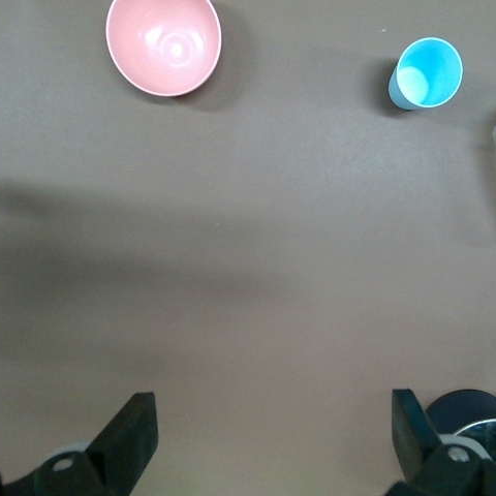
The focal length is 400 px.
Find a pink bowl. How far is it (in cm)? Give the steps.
Location: (163, 43)
Edge pixels: (109, 48), (220, 48)
Size in pixels = 220 - 109 = 111 px
True size ≈ 13.2 cm
Depth = focal length × true size / size in pixels = 400 × 13.2 / 111 = 47.6 cm
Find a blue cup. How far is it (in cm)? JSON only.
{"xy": [426, 72], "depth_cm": 51.8}
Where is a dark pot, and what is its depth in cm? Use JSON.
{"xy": [486, 428], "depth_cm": 53.4}
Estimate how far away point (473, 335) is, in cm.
59.9
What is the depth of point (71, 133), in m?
0.531
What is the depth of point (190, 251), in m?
0.564
